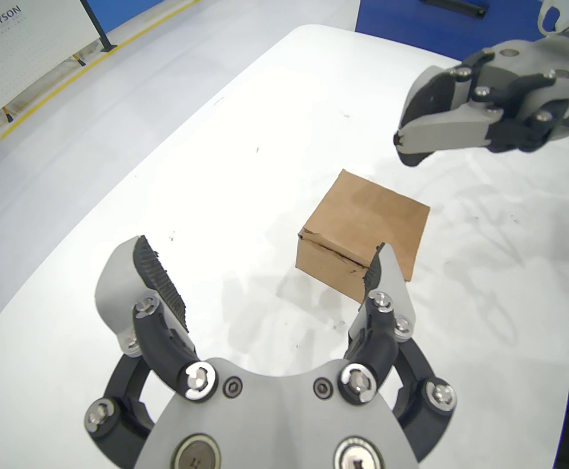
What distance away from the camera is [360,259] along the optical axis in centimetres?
16.1

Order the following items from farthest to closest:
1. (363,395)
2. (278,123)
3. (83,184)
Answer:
(83,184) > (278,123) > (363,395)

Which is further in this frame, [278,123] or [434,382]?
[278,123]

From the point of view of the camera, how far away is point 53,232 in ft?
3.543

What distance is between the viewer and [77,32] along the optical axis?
66.34 inches

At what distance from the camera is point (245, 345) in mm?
209

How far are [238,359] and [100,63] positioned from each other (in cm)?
290.5

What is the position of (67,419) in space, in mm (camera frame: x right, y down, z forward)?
(-205, 177, 183)

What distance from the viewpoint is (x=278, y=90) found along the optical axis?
38.1 cm

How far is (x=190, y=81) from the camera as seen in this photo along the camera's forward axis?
5.171 ft

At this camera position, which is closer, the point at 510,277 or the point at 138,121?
the point at 510,277

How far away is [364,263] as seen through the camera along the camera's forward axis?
162 millimetres

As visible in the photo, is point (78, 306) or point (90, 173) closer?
point (78, 306)

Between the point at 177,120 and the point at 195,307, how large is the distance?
5.131ft

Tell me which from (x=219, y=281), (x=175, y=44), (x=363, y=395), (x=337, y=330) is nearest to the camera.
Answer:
(x=363, y=395)

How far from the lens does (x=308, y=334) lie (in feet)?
0.690

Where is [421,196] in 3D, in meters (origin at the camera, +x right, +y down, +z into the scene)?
(0.189, -0.056, 0.272)

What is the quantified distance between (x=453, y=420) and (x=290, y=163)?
33.4cm

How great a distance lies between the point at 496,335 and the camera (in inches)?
7.83

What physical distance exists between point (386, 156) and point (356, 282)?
0.212 meters

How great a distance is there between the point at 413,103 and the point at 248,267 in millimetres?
202

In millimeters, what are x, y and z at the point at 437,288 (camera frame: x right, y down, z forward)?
(173, 52, 223)

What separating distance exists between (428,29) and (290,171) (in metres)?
0.515
